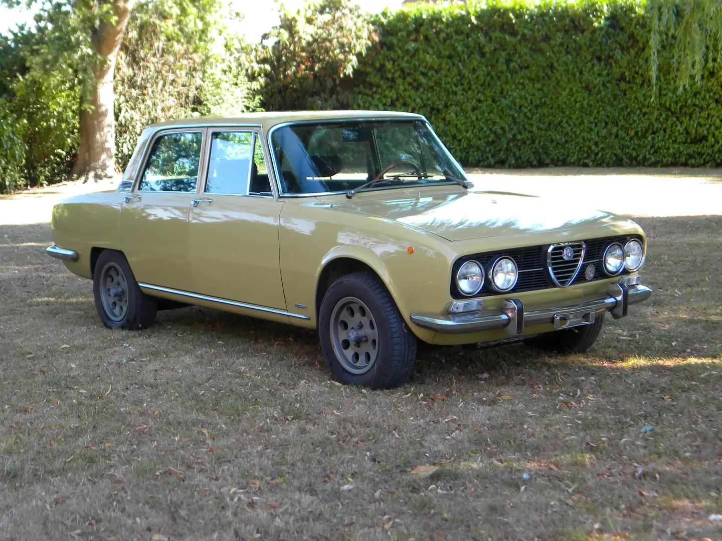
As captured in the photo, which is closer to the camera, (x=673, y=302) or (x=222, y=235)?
(x=222, y=235)

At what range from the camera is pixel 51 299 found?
344 inches

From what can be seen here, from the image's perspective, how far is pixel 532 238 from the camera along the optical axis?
5184 mm

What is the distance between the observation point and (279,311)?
604 centimetres

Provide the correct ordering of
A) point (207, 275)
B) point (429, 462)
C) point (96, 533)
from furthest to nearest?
1. point (207, 275)
2. point (429, 462)
3. point (96, 533)

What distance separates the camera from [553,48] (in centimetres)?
2072

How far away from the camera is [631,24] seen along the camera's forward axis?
1988cm

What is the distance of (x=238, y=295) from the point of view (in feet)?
20.6

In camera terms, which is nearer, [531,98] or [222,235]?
[222,235]

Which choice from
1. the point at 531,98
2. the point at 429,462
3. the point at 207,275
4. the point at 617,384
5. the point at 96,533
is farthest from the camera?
the point at 531,98

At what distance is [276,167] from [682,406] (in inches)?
117

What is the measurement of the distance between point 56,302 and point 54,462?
177 inches

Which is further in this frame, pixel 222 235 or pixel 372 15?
pixel 372 15

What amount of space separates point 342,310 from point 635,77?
16.6 m

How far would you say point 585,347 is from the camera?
6180mm

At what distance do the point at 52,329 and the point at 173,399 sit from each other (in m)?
2.48

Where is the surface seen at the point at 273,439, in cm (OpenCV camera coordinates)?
(-45, 87, 466)

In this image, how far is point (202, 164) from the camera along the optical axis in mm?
6633

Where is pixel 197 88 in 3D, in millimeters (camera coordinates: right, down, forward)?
(-4053, -4500, 22328)

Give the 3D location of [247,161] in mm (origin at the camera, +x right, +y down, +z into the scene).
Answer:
(-787, -759, 6281)

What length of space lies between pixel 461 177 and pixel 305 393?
219 cm

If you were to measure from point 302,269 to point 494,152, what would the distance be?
675 inches

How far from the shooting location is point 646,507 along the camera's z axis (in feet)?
12.0
